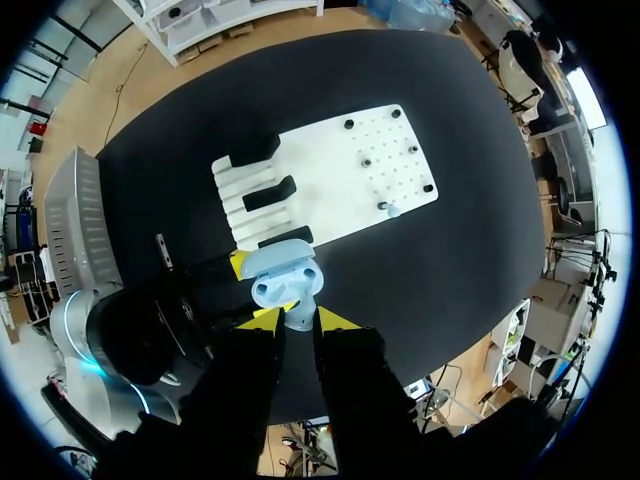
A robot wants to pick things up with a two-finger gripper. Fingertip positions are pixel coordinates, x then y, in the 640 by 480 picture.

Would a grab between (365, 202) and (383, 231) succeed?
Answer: No

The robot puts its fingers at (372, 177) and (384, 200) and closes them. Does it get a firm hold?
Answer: No

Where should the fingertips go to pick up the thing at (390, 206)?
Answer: [[374, 214], [396, 203]]

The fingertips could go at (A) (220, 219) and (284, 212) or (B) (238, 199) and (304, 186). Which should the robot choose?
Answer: B

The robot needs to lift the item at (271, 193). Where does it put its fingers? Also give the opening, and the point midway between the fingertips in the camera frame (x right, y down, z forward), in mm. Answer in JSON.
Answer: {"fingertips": [[244, 210], [299, 181]], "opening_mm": 78, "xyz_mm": [-45, -46, 258]}

